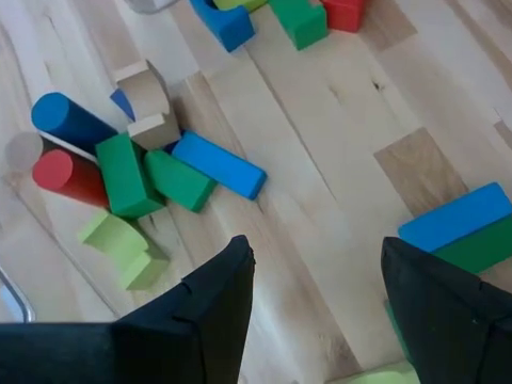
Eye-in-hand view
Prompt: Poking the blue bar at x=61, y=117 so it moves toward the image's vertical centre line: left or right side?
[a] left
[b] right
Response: [a]

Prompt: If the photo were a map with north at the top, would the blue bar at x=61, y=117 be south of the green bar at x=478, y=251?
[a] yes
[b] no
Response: [b]

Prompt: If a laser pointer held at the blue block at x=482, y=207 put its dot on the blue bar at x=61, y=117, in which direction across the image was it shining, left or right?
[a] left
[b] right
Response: [a]

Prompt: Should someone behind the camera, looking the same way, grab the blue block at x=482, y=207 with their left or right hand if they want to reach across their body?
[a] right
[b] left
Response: [b]

